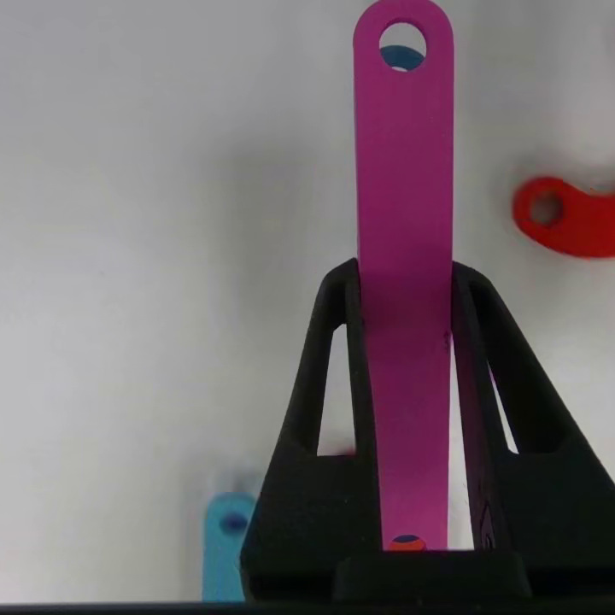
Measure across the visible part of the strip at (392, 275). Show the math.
True size ≈ 2.0 cm
Edges: (360, 275), (452, 275)
Size in pixels = 452 - 360 = 92 px
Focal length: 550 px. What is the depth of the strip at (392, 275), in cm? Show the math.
Depth = focal length * true size / size in pixels = 550 * 2.0 / 92 = 12.0 cm
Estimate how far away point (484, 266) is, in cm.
16.7
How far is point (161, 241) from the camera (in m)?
0.167
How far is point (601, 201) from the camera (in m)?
0.154
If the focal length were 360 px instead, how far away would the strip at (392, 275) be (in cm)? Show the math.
Depth = focal length * true size / size in pixels = 360 * 2.0 / 92 = 7.8 cm
